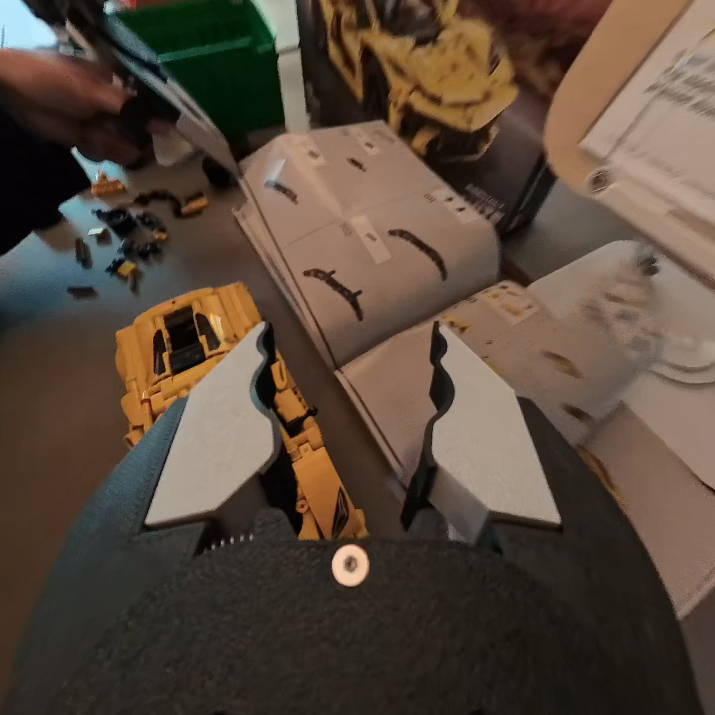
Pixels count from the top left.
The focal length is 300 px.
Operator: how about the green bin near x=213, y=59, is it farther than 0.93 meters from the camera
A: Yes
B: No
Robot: B
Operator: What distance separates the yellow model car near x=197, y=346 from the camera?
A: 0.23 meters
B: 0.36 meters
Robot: A
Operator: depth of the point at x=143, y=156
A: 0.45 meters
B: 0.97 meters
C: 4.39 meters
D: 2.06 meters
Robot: A
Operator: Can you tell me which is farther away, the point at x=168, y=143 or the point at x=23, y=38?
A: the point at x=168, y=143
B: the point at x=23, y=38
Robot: B
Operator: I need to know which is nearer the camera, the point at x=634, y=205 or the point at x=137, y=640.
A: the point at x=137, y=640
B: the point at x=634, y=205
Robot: A
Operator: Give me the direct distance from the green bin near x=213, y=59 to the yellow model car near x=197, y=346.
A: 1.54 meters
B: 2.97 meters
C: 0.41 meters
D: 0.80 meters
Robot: C
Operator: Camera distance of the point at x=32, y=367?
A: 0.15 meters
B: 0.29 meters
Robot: B
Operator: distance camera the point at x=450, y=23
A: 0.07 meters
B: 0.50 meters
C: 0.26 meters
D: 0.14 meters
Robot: C
